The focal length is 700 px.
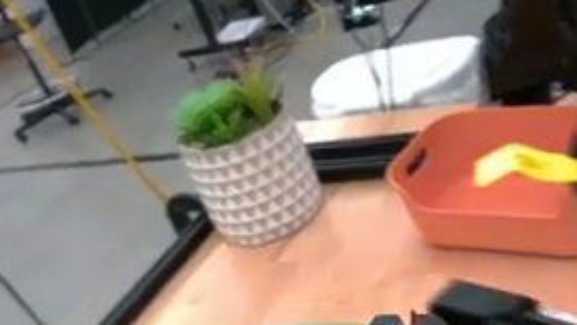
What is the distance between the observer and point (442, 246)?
2.152 ft

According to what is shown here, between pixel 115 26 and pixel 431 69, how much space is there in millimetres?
5741

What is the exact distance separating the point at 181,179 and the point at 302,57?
1.129m

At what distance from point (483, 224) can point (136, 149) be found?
3685 mm

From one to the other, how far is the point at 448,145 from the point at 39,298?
8.418ft

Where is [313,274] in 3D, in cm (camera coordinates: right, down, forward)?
(2.6, 11.4, 70.2)

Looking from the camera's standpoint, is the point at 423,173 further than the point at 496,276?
Yes

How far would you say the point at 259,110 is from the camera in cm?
75.9

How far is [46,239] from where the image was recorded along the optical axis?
11.224ft

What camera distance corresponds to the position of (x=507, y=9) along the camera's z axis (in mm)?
627

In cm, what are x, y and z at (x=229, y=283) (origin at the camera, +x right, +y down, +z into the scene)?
(-6.2, 13.0, 74.4)

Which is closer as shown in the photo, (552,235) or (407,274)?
(552,235)

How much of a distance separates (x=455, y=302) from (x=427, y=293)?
0.393 meters

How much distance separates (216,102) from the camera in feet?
2.515

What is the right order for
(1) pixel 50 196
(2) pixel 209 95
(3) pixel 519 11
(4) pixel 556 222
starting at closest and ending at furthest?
(4) pixel 556 222 < (3) pixel 519 11 < (2) pixel 209 95 < (1) pixel 50 196

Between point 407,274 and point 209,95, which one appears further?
point 209,95

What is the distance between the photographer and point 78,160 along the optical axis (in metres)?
4.280

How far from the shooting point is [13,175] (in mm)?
4471

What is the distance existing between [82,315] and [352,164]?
2097 millimetres

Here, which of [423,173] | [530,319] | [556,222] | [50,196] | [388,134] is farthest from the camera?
[50,196]

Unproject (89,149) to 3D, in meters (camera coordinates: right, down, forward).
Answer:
(-1.206, -0.068, 4.402)

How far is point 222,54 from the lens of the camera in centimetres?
507.8

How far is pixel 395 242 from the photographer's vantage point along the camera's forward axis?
2.304 feet
